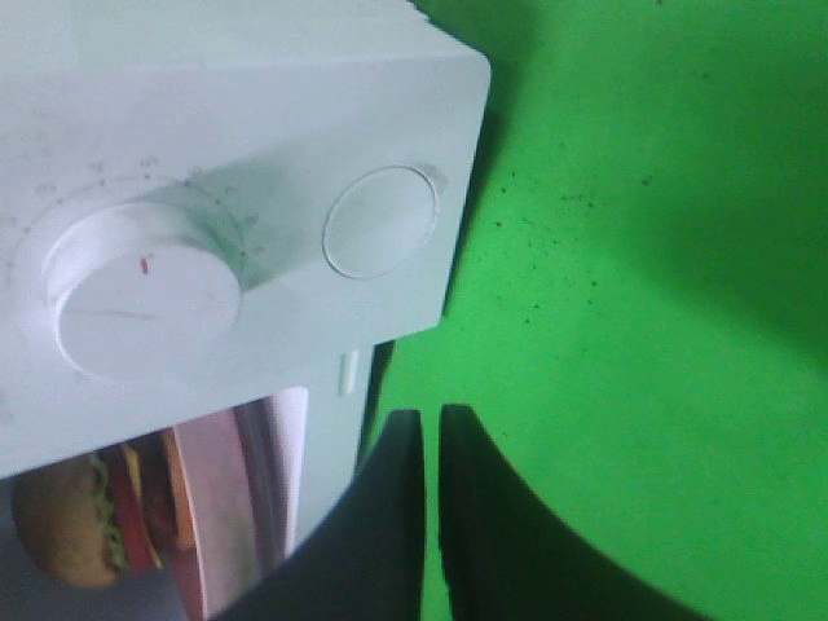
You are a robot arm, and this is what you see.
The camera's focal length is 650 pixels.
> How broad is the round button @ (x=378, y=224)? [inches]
1.3 in
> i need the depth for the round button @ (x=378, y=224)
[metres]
0.169 m
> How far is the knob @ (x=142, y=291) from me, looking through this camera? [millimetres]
128 mm
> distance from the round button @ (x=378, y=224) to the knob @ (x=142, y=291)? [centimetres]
6.2 cm
